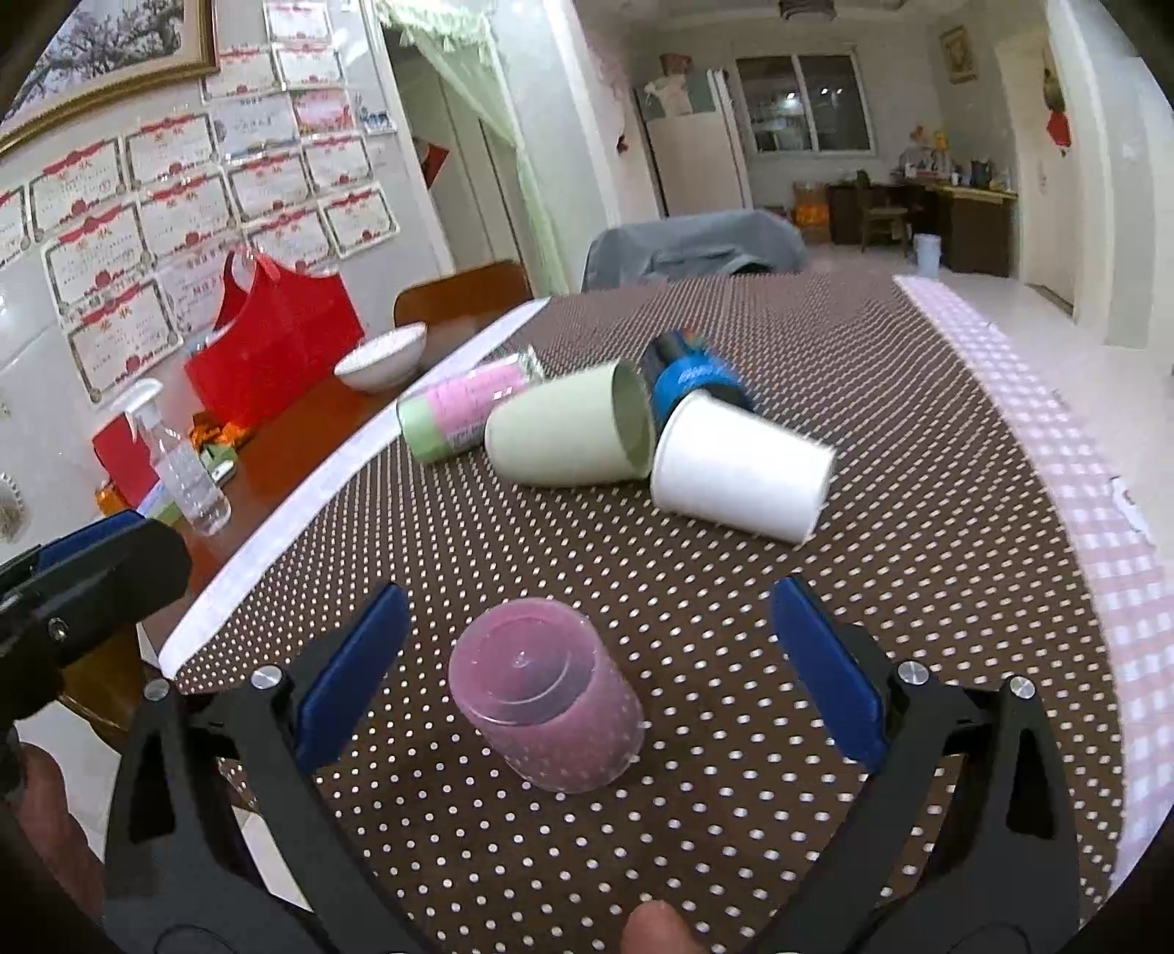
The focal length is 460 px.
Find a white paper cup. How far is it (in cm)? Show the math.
Pixel: (723, 465)
Opposite edges: (726, 525), (757, 417)
Apparent size = √((757 - 726)² + (525 - 417)²) = 112 px
Physical size ≈ 5.9 cm
Depth = focal length × physical size / apparent size = 460 × 5.9 / 112 = 24.2 cm
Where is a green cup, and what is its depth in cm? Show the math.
Pixel: (580, 428)
Opposite edges: (562, 378), (576, 486)
Apparent size = √((576 - 562)² + (486 - 378)²) = 109 px
Physical size ≈ 7.0 cm
Depth = focal length × physical size / apparent size = 460 × 7.0 / 109 = 29.5 cm
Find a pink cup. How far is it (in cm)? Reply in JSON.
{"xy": [536, 680], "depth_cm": 13.1}
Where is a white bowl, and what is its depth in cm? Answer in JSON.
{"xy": [381, 362], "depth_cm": 60.5}
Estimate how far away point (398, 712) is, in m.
0.19
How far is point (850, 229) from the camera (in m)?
3.42
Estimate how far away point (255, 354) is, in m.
0.71
